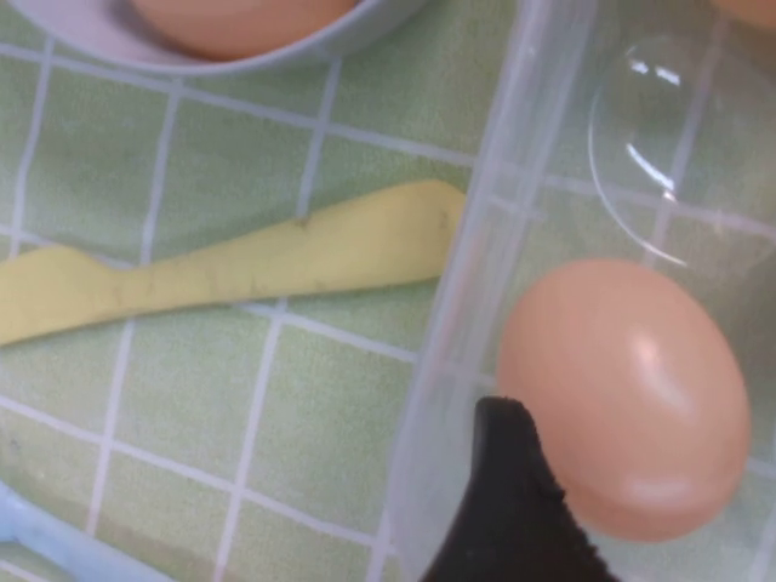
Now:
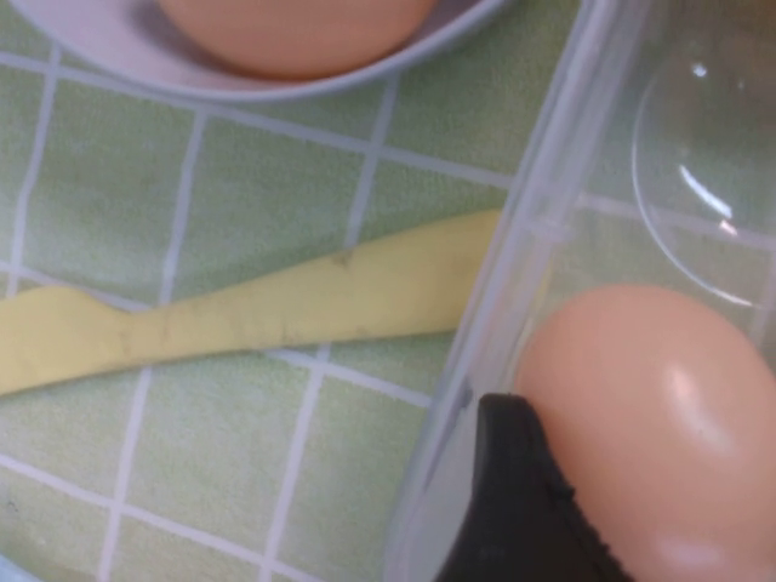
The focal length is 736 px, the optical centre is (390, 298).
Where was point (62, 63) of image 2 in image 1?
[55, 53]
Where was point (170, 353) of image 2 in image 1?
[150, 306]
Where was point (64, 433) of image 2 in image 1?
[60, 378]
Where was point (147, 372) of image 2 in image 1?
[130, 324]
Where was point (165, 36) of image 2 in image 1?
[133, 28]
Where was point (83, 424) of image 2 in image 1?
[76, 370]
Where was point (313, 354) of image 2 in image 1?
[273, 306]
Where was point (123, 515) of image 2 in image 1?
[111, 450]
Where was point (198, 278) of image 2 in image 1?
[173, 240]
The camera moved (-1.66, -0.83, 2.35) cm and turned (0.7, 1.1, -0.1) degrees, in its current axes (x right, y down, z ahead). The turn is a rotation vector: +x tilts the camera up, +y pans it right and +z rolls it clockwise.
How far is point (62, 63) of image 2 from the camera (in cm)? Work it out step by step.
Same point in image 1: (55, 53)
Lens distortion: small
With the camera's turn undone = (55, 53) rotated by (-0.7, -1.1, 0.1) degrees = (40, 60)
Parallax in x = 40 - 62 = -22 px
Pixels from centre = 40 - 390 = -350 px
Depth = (focal length × move right - pixels from centre × move ahead) / parallax = (736 × (-1.66) - (-350) × 2.35) / (-22) = (-1221.76 - (-822.5)) / (-22) = -399.26 / (-22) = 18.1 cm
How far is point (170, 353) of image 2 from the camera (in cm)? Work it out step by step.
Same point in image 1: (150, 306)
Lens distortion: small
With the camera's turn undone = (150, 306) rotated by (-0.7, -1.1, 0.1) degrees = (134, 315)
Parallax in y = 315 - 353 = -38 px
Pixels from centre = 315 - 298 = 17 px
Depth = (focal length × move down - pixels from centre × move ahead) / parallax = (736 × (-0.83) - 17 × 2.35) / (-38) = (-610.88 - 39.95) / (-38) = -650.83 / (-38) = 17.1 cm
